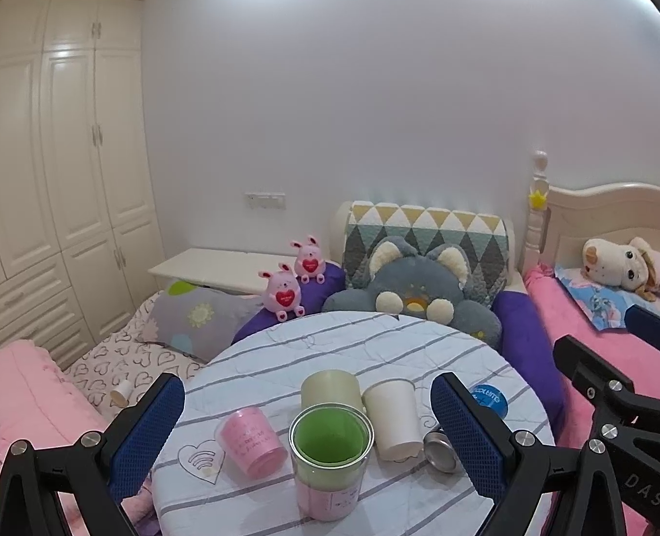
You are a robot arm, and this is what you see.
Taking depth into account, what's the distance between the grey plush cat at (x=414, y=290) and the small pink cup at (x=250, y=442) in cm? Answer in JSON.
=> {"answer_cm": 81.1}
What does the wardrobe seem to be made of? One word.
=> Wood
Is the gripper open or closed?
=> The gripper is open.
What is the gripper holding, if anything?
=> Nothing that can be seen
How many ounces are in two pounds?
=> 32 ounces
